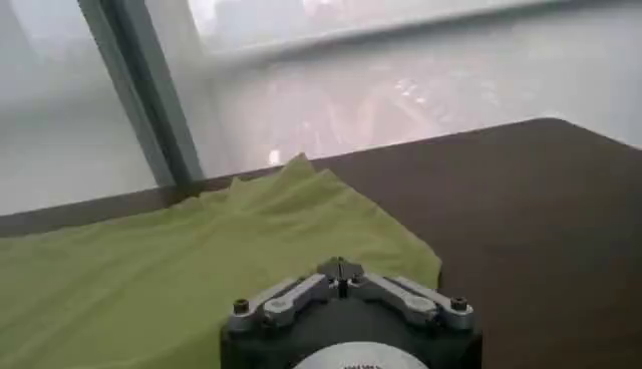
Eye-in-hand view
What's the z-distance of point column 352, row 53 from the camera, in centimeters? The camera is 61.6 cm from point column 352, row 53.
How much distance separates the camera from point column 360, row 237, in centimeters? Depth: 32.6 cm.
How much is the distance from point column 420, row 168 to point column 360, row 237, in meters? Somewhere around 0.148 m.
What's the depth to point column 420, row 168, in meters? 0.420 m, roughly.
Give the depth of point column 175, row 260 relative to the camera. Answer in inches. Close to 13.3 in.
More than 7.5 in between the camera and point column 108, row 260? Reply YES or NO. YES
